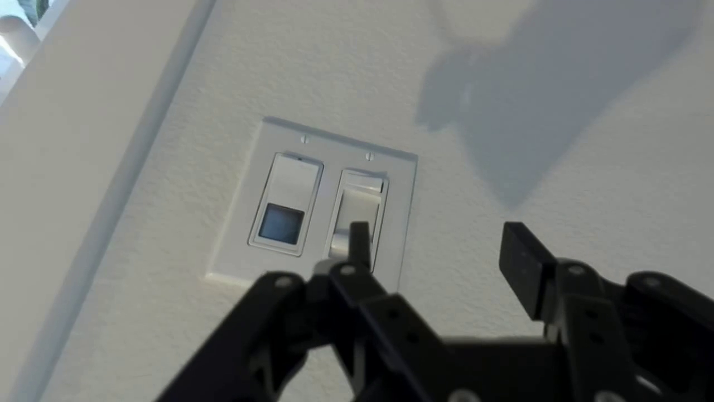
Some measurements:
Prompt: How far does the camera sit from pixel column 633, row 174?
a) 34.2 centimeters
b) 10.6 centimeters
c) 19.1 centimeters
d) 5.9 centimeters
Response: a

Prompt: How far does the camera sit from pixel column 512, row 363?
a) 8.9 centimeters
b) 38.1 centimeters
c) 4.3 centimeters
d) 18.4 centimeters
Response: a

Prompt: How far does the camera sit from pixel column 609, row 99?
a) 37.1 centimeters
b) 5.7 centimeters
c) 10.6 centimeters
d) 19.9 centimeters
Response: a

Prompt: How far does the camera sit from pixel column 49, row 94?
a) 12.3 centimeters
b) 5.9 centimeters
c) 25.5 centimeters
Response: c

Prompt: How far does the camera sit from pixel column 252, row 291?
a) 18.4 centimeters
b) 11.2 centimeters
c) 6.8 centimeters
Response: b

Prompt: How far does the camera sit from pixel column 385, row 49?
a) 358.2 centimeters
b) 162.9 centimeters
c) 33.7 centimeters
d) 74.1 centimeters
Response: c

